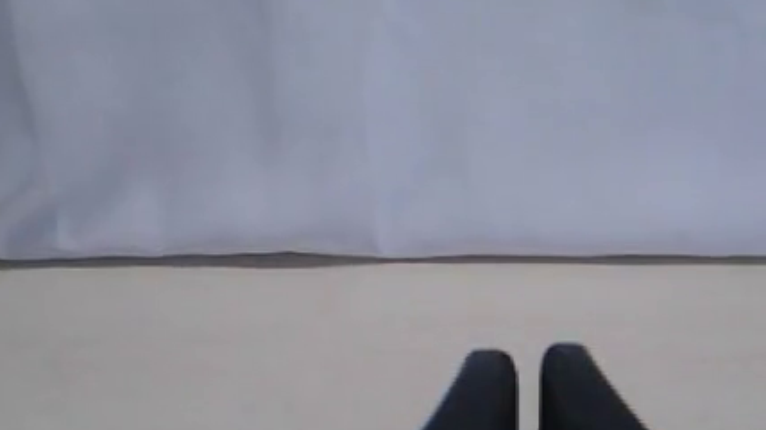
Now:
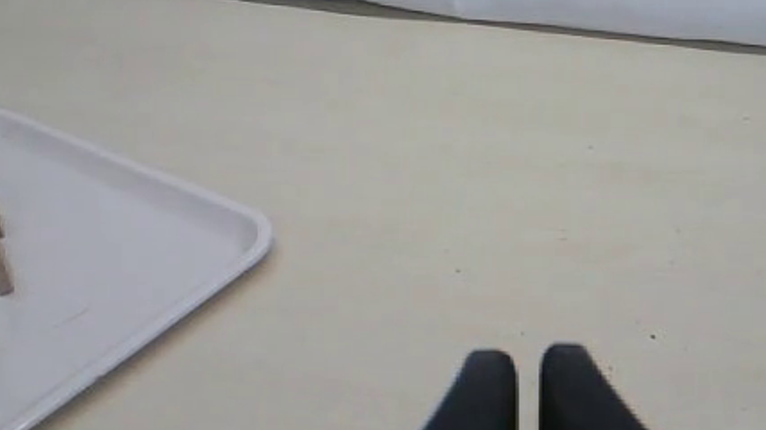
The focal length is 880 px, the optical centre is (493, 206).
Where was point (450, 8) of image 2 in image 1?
[375, 249]
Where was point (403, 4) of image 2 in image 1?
[331, 251]
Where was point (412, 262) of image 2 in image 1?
out of view
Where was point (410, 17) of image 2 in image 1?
[339, 259]
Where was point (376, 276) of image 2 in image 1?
out of view
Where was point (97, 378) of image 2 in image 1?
out of view
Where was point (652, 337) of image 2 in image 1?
out of view
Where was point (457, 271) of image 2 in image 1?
out of view
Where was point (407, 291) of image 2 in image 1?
out of view
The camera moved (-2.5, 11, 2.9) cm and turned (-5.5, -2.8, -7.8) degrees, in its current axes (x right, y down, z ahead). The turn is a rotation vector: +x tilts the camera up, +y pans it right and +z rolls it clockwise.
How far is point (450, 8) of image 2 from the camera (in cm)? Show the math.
Same point in image 1: (375, 249)
Lens distortion: small
With the camera's turn undone = (375, 249) rotated by (5.5, 2.8, 7.8) degrees = (419, 151)
Disparity in y = 151 − 8 = 143 px
Pixels from centre = 151 − 206 = -55 px
Depth = (focal length × move down − pixels from centre × move ahead) / disparity = (880 × 11 − (-55) × 2.9) / 143 = (9680 − (-159.5)) / 143 = 9839.5 / 143 = 68.8 cm
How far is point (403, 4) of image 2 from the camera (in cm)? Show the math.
Same point in image 1: (331, 251)
Lens distortion: small
With the camera's turn undone = (331, 251) rotated by (5.5, 2.8, 7.8) degrees = (376, 147)
Disparity in y = 147 − 4 = 143 px
Pixels from centre = 147 − 206 = -59 px
Depth = (focal length × move down − pixels from centre × move ahead) / disparity = (880 × 11 − (-59) × 2.9) / 143 = (9680 − (-171.1)) / 143 = 9851.1 / 143 = 68.9 cm
